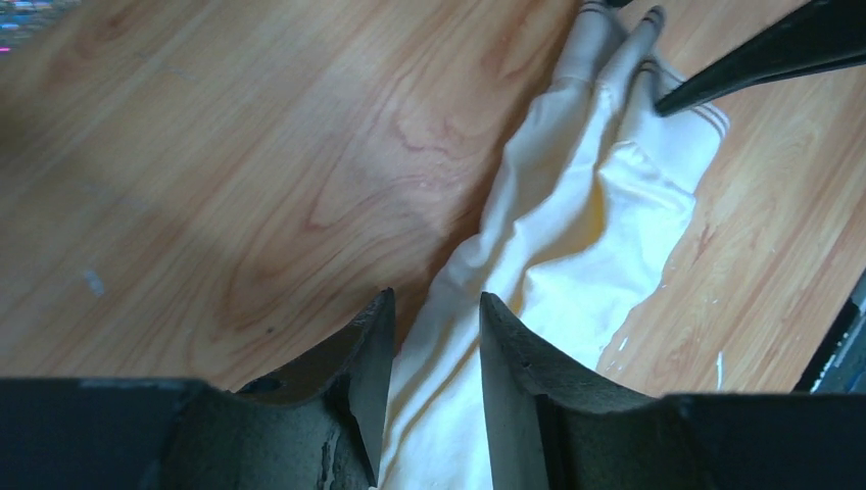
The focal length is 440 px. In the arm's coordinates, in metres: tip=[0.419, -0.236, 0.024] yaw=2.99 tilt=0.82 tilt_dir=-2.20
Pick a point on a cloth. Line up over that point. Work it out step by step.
Cloth: at (590, 206)
Spot straight below the gripper: (425, 293)
Offset right in the image ≈ 0.056 m
Offset up in the image ≈ 0.032 m
Image right, in the arm's axes = (cos(yaw), sin(yaw)) = (cos(2.99), sin(2.99)) = (-0.989, 0.151)
Image up, in the arm's axes = (-sin(yaw), cos(yaw)) = (-0.151, -0.989)
Move = offset right × image right + offset up × image up = 0.056 × (-0.989, 0.151) + 0.032 × (-0.151, -0.989) = (-0.060, -0.023) m
Goal = tip + move = (0.419, -0.236) + (-0.060, -0.023) = (0.359, -0.259) m
Distance to move = √((-0.060)² + (-0.023)²) = 0.064 m
Lined up already (within 0.02 m)? 0.064 ≥ 0.02, so no
